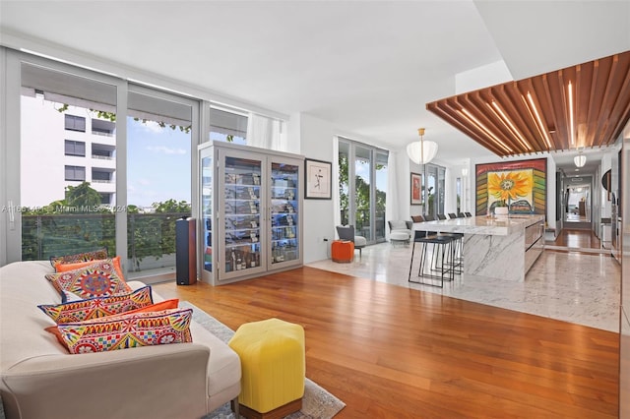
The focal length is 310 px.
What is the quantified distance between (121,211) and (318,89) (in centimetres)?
330

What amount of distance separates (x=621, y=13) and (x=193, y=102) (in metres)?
4.92

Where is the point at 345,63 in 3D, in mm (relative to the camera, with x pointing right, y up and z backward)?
(374, 1821, -3857)

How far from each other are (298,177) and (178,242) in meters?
2.34

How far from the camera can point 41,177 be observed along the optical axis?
11.6 ft

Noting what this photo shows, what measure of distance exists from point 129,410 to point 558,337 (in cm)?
316

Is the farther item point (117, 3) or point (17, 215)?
point (17, 215)

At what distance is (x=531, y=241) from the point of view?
18.0ft

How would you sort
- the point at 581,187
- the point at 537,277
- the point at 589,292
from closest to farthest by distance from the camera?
the point at 589,292, the point at 537,277, the point at 581,187

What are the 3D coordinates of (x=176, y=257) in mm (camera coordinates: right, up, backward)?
(-2010, -694, -4500)

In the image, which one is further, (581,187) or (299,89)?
(581,187)

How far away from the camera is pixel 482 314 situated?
3219 millimetres

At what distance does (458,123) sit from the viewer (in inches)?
187

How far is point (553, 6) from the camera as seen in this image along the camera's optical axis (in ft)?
6.94

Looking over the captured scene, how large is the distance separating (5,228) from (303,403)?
12.1ft

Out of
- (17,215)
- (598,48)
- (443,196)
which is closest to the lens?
(598,48)

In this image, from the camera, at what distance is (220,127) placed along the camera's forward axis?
17.4 ft

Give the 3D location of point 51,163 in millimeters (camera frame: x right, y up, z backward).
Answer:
(-3050, 530, -3586)

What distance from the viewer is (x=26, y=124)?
11.2 ft

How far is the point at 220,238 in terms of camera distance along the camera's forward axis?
4523mm

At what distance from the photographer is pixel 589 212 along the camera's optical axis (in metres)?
16.5

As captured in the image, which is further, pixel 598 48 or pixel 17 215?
pixel 17 215

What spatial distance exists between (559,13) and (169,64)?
4.00 meters
